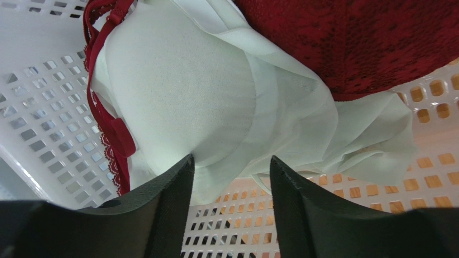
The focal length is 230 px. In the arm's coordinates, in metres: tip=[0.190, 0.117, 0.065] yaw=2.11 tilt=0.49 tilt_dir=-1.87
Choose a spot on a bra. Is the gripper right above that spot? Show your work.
Bra: pixel (377, 43)
Where the gripper would land: (231, 160)
Offset right in the image: about 0.065 m
Offset up in the image: about 0.074 m
Image right, in the arm's axes = (cos(yaw), sin(yaw)) = (cos(2.11), sin(2.11)) = (-0.513, 0.858)
Image up, in the arm's axes = (-sin(yaw), cos(yaw)) = (-0.858, -0.513)
Move = offset right * image right + offset up * image up = 0.065 * (-0.513, 0.858) + 0.074 * (-0.858, -0.513) = (-0.097, 0.018) m
Goal = tip + move = (0.190, 0.117) + (-0.097, 0.018) = (0.093, 0.135) m
Distance to move = sqrt((-0.097)^2 + 0.018^2) = 0.099 m
Lined up (within 0.02 m)? 0.099 >= 0.02, so no
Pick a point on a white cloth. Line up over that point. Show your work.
White cloth: pixel (183, 96)
Where the gripper would land: (231, 160)
Offset right in the image: about -0.032 m
Offset up in the image: about 0.039 m
Image right, in the arm's axes = (cos(yaw), sin(yaw)) = (cos(2.11), sin(2.11)) = (-0.513, 0.858)
Image up, in the arm's axes = (-sin(yaw), cos(yaw)) = (-0.858, -0.513)
Move = offset right * image right + offset up * image up = -0.032 * (-0.513, 0.858) + 0.039 * (-0.858, -0.513) = (-0.017, -0.047) m
Goal = tip + move = (0.190, 0.117) + (-0.017, -0.047) = (0.173, 0.070) m
Distance to move = sqrt((-0.017)^2 + (-0.047)^2) = 0.050 m
Lined up already (within 0.02 m)? 0.050 >= 0.02, so no
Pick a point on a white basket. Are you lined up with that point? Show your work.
White basket: pixel (43, 107)
Where the gripper would land: (231, 160)
Offset right in the image: about -0.157 m
Offset up in the image: about 0.015 m
Image right, in the arm's axes = (cos(yaw), sin(yaw)) = (cos(2.11), sin(2.11)) = (-0.513, 0.858)
Image up, in the arm's axes = (-sin(yaw), cos(yaw)) = (-0.858, -0.513)
Move = offset right * image right + offset up * image up = -0.157 * (-0.513, 0.858) + 0.015 * (-0.858, -0.513) = (0.068, -0.142) m
Goal = tip + move = (0.190, 0.117) + (0.068, -0.142) = (0.258, -0.025) m
Distance to move = sqrt(0.068^2 + (-0.142)^2) = 0.157 m
Lined up (within 0.02 m)? 0.157 >= 0.02, so no
